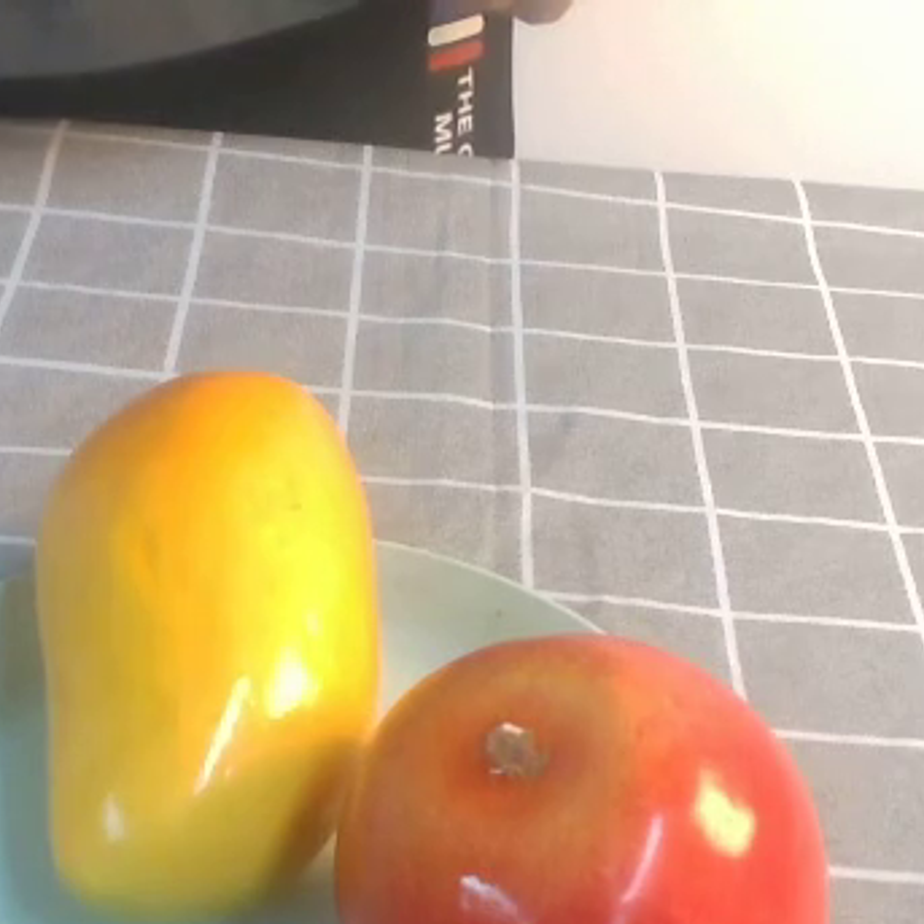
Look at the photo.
Q1. Does a band rising from the image's bottom edge touch the apple before it touches the mango?
a) yes b) no
A1. a

Q2. Going sideways from the left border of the picture to the apple, would the path cross the mango's horizontal position?
a) yes b) no
A2. a

Q3. To set a cup at the far left of the pair in the image, next to which object should it go, the apple or the mango?
a) the mango b) the apple
A3. a

Q4. With y measured downward from the top of the image, whose center has the lower y number, the mango or the apple?
a) the apple b) the mango
A4. b

